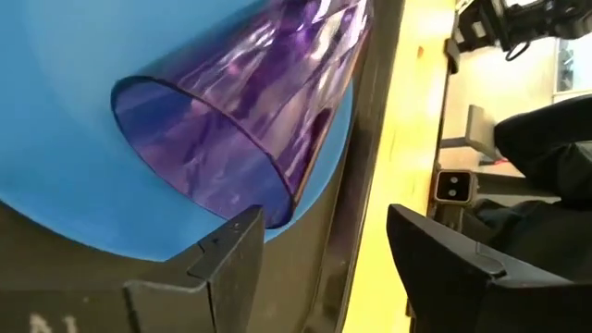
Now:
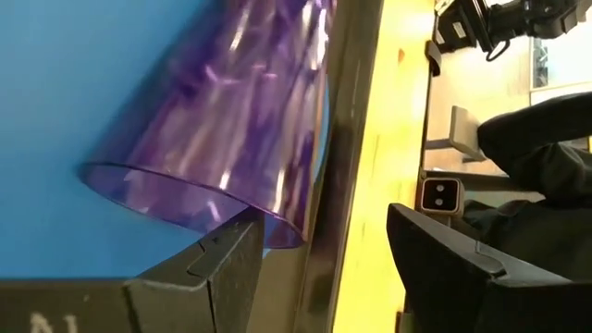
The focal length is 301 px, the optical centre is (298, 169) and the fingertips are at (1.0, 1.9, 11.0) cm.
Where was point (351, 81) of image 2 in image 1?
[370, 80]
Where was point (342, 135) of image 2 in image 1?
[361, 142]
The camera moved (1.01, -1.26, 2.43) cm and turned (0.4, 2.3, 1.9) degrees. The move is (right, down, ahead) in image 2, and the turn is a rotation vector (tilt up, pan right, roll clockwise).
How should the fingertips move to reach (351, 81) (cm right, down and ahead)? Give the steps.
In image 1: (370, 80)
Lens distortion: small
Corrected for the turn = (370, 80) rotated by (-0.4, -2.3, -1.9) degrees = (354, 81)
Disparity in x = 354 - 351 = 3 px, too small to triangulate
Estimated depth ~ 28.2 cm
Right of the camera = (x - centre x) * depth / focal length = (351 - 298) * 28.2 / 301 = 5.0 cm
Down from the camera = (y - centre y) * depth / focal length = (81 - 169) * 28.2 / 301 = -8.2 cm
Offset = (right, down, depth) - fingertips = (5.0, -8.2, 28.2) - (1.0, 1.9, 11.0) = (4.0, -10.1, 17.2) cm
Would closing now pinch that exact spot? no
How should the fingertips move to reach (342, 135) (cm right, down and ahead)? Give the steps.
In image 1: (361, 142)
Lens distortion: small
Corrected for the turn = (361, 142) rotated by (-0.4, -2.3, -1.9) degrees = (348, 142)
Disparity in y = 142 - 135 = 7 px, too small to triangulate
Estimated depth ~ 26.7 cm
Right of the camera = (x - centre x) * depth / focal length = (342 - 298) * 26.7 / 301 = 3.9 cm
Down from the camera = (y - centre y) * depth / focal length = (135 - 169) * 26.7 / 301 = -3.0 cm
Offset = (right, down, depth) - fingertips = (3.9, -3.0, 26.7) - (1.0, 1.9, 11.0) = (2.9, -4.9, 15.7) cm
Would closing now pinch that exact spot? no
